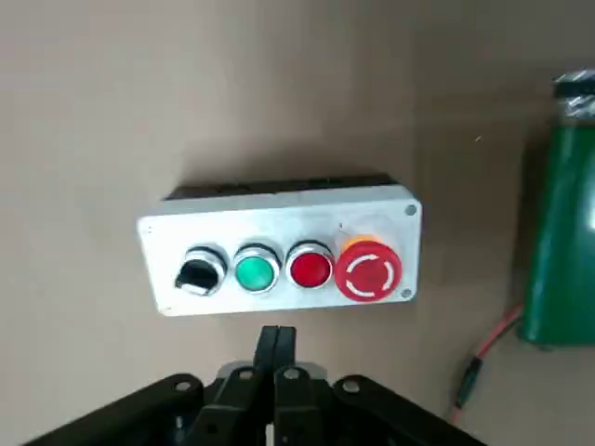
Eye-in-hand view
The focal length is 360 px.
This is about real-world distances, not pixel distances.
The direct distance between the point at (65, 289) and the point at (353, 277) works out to 25 cm.
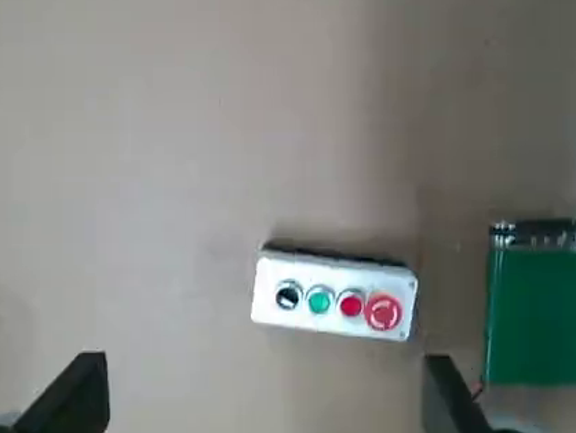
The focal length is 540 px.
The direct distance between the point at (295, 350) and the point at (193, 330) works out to 12 cm.
